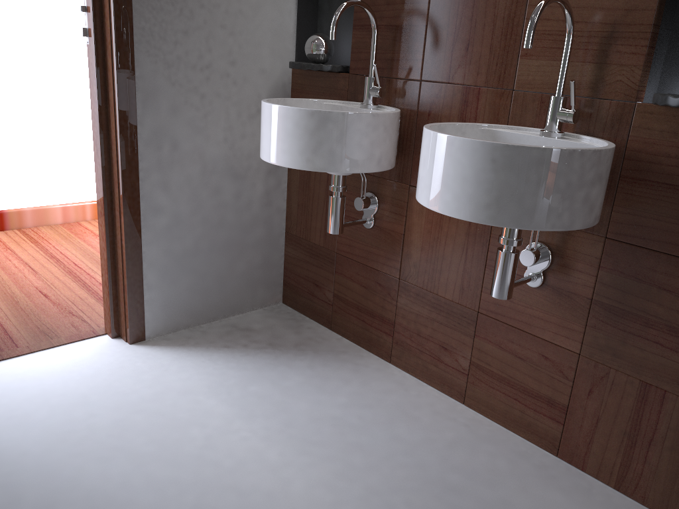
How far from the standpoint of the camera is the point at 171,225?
2039mm

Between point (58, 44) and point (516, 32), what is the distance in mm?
2536

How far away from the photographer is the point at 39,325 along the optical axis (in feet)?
7.01

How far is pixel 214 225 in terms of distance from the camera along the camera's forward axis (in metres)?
2.16

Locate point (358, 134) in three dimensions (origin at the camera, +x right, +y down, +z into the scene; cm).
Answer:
(5, -33, 160)

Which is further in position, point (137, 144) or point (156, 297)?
point (156, 297)

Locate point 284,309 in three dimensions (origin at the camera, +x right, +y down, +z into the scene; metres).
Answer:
(-0.23, 0.23, 2.44)

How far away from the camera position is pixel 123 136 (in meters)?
1.84

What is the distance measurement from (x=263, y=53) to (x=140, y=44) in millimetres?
454

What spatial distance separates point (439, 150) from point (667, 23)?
61 centimetres

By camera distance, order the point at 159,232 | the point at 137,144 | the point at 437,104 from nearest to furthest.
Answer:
the point at 437,104 < the point at 137,144 < the point at 159,232

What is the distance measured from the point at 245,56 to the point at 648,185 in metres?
1.36

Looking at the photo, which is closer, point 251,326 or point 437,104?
point 437,104

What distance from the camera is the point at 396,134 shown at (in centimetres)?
172

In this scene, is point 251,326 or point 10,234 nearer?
point 251,326

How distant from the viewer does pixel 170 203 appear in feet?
6.61

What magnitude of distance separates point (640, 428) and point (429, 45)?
1.17 m

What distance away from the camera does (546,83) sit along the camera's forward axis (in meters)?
1.47

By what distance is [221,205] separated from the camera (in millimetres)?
2153

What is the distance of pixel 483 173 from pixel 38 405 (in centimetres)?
139

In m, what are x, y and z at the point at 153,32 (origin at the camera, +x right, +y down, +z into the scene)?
(-0.57, -0.69, 1.81)

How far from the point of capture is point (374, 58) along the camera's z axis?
1.81m

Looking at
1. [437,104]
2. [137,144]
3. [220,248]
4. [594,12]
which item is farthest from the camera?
[220,248]
